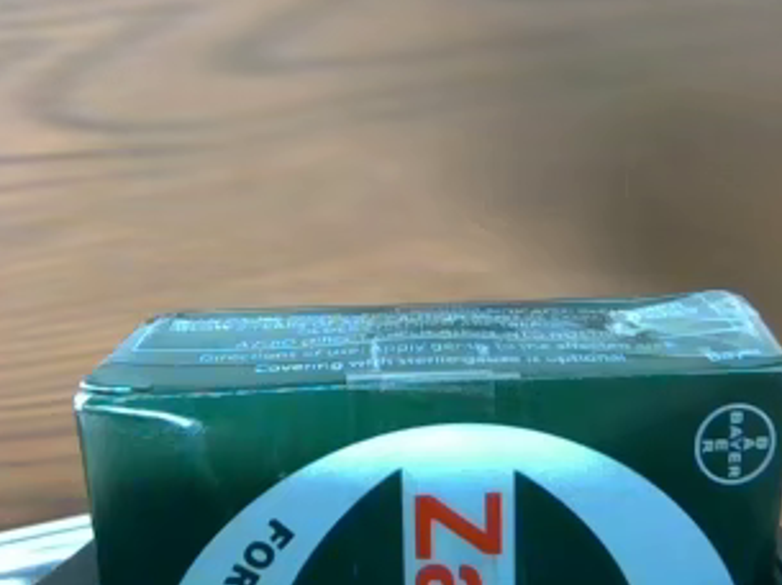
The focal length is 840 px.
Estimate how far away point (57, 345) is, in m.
0.376
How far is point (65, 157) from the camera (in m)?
0.407
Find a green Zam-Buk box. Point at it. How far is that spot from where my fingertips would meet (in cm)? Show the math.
Where the fingertips would meet: at (452, 584), depth ≈ 9.5 cm
Green Zam-Buk box: at (437, 499), depth ≈ 7.2 cm
Ahead = object depth - fingertip depth = 7.2 - 9.5 = -2.3 cm
Right of the fingertips ≈ -0.1 cm
Down from the fingertips ≈ -1.6 cm
Total distance = √(ahead² + right² + down²) = √((-2.3)² + (-0.1)² + (-1.6)²) = 2.8 cm
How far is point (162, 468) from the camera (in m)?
0.071
